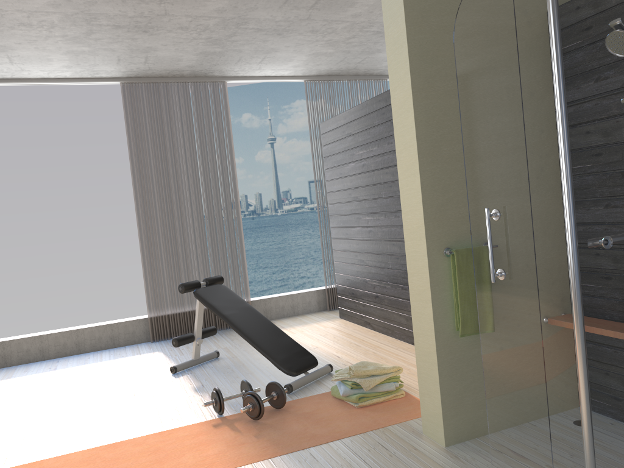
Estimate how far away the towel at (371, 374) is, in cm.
348.6
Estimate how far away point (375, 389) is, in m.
3.458
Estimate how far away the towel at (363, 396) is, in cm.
347.5
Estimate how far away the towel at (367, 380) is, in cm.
351.3
